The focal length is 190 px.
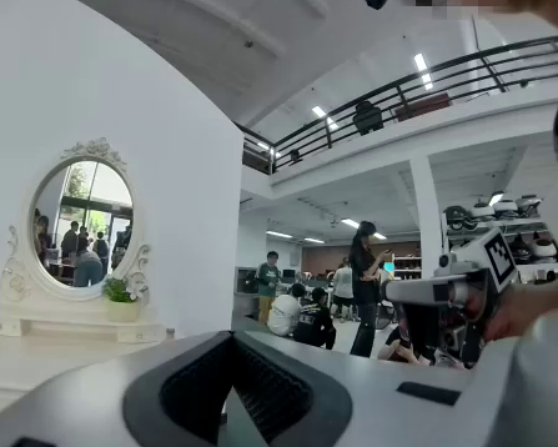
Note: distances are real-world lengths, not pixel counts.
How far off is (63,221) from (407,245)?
730.3 centimetres

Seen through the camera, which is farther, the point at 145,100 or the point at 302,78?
the point at 302,78

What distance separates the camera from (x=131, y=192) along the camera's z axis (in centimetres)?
67.0

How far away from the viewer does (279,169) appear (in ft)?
12.98

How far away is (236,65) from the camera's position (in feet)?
12.42

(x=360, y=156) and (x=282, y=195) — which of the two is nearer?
(x=360, y=156)

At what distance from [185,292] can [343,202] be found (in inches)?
155.56

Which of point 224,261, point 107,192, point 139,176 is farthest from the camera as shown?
point 224,261

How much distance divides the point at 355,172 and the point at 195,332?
107.34 inches

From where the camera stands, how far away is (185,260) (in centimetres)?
86.6

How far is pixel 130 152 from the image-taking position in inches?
28.02

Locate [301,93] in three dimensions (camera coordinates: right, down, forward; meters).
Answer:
(0.698, -3.382, 4.516)

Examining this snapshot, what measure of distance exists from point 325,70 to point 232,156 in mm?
3759

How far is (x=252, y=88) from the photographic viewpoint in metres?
4.48

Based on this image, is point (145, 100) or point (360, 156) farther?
point (360, 156)

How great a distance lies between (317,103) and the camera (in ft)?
15.55

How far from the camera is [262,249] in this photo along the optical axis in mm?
4763

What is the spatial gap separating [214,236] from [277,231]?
4.02 m

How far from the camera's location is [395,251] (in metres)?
5.89

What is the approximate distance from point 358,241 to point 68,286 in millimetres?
2460

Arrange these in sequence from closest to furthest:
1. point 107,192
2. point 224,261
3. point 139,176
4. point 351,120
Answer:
1. point 107,192
2. point 139,176
3. point 224,261
4. point 351,120

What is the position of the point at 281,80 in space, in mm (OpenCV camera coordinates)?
(193, -3417, 4031)

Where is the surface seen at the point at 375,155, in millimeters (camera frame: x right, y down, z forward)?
(1338, -932, 2511)
